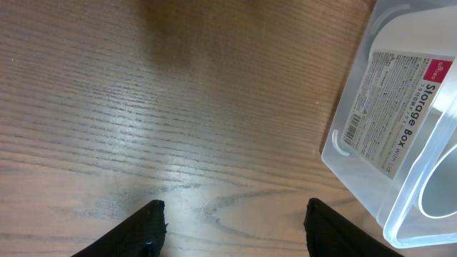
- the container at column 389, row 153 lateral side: right
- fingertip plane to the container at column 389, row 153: 51 millimetres
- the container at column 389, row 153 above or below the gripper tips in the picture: above
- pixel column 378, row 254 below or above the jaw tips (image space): below
